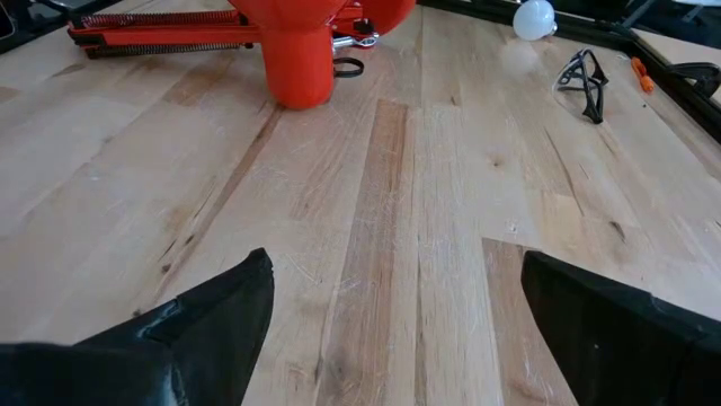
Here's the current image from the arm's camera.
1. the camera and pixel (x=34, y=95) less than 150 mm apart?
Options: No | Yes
No
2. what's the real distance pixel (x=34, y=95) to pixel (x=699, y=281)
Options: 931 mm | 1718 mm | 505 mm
505 mm
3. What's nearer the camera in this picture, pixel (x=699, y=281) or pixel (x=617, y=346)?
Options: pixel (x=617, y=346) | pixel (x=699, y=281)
pixel (x=617, y=346)
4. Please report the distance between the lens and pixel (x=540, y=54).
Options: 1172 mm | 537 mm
537 mm
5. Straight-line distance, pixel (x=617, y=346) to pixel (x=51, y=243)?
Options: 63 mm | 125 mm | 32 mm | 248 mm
248 mm
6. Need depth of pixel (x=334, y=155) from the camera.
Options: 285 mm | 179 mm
285 mm
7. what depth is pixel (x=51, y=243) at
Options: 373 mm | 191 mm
191 mm
